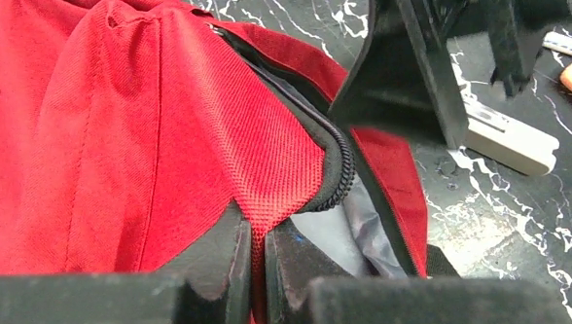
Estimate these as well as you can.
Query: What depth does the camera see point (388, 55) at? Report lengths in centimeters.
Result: 19.6 cm from the camera.
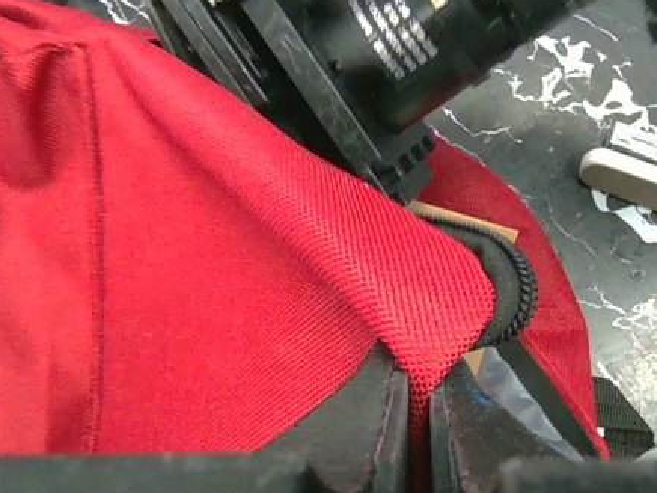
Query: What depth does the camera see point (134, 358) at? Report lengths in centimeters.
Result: 18.5 cm from the camera.
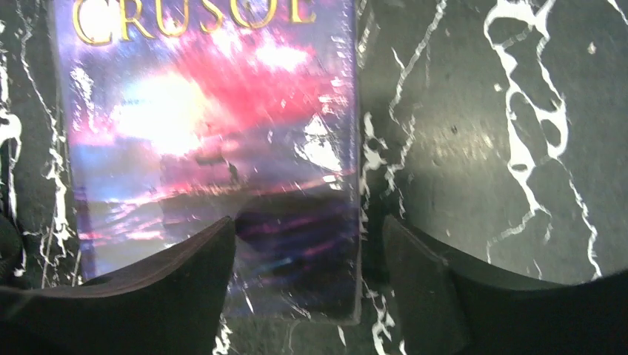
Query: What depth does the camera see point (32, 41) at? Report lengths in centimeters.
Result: 18.5 cm from the camera.
